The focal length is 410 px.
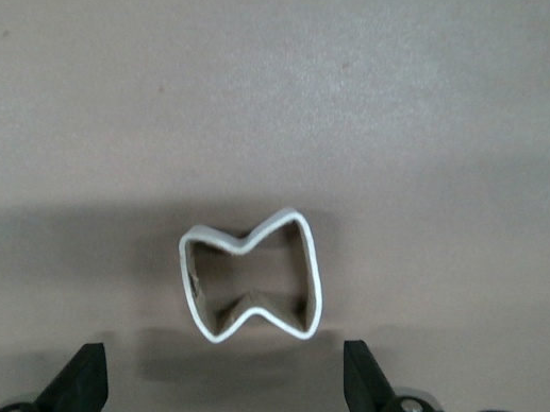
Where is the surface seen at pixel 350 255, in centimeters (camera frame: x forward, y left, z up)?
(15.6, -2.8, -1.8)

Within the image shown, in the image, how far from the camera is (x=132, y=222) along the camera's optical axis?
150 millimetres

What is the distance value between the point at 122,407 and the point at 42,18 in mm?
149

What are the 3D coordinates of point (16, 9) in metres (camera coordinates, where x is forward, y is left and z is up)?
(0.140, 0.092, 0.070)

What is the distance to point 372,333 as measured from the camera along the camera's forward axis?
0.524 ft

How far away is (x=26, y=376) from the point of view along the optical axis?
154 millimetres

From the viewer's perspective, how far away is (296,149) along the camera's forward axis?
0.494 feet

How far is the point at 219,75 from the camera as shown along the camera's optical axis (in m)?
0.15

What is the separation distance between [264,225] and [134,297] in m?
0.06

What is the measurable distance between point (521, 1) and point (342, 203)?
0.10 metres

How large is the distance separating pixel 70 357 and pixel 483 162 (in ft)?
0.56

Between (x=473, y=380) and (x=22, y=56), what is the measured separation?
209 millimetres

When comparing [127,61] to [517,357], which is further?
[517,357]

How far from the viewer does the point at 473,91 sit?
0.15 meters

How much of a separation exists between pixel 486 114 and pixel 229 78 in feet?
0.31

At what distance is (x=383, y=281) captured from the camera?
0.16m

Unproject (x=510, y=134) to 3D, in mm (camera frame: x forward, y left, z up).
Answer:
(154, -86, 26)

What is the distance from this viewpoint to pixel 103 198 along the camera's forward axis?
0.488ft

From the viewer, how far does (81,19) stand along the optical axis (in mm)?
141
